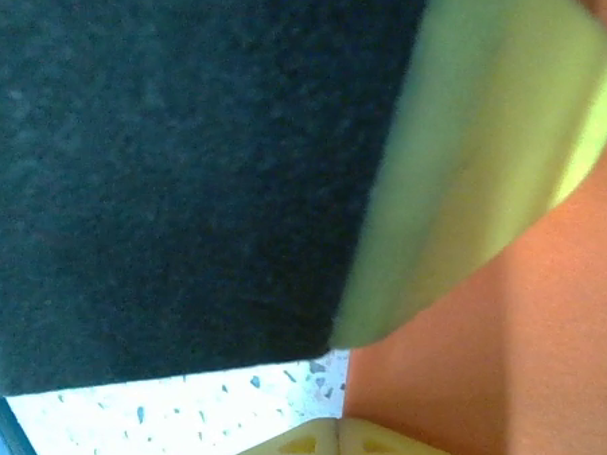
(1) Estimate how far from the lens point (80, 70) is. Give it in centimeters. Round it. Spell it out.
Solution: Three centimetres
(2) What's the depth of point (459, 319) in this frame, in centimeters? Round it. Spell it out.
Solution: Eight centimetres
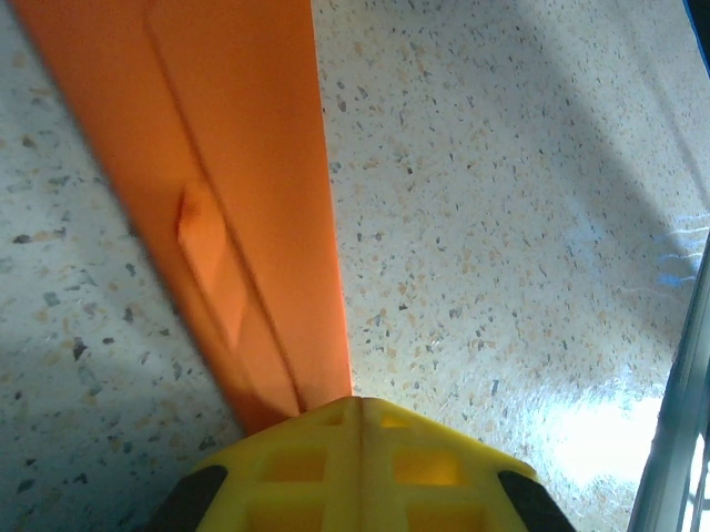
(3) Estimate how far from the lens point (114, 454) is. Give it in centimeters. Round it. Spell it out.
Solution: Seven centimetres
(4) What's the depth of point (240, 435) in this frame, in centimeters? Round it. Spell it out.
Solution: Eight centimetres
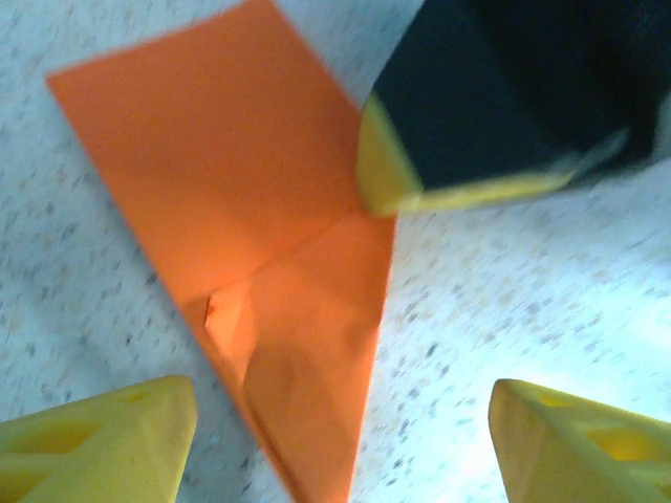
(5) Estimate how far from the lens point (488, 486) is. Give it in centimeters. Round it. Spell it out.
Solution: Fifteen centimetres
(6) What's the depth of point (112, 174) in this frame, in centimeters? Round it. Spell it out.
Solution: Sixteen centimetres
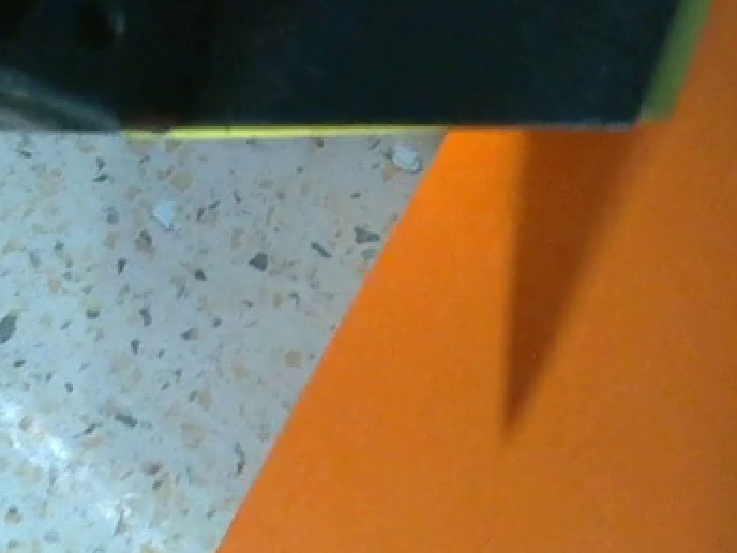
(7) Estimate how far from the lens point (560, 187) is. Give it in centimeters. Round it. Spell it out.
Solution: Thirteen centimetres
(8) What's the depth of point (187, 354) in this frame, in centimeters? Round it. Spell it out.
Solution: Fourteen centimetres
